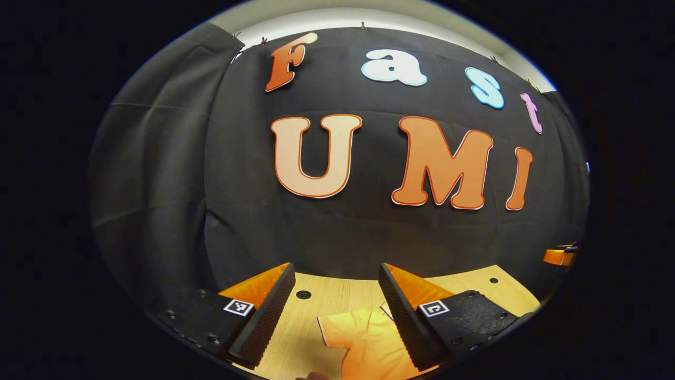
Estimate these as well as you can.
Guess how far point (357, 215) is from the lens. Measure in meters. 0.564 m
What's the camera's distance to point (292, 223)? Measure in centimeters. 61.7 cm
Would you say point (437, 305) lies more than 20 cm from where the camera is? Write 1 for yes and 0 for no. 0
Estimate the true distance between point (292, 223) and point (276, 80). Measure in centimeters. 67.2 cm
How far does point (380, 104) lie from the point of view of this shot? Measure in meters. 0.460 m
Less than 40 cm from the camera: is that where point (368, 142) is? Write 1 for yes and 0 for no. 0
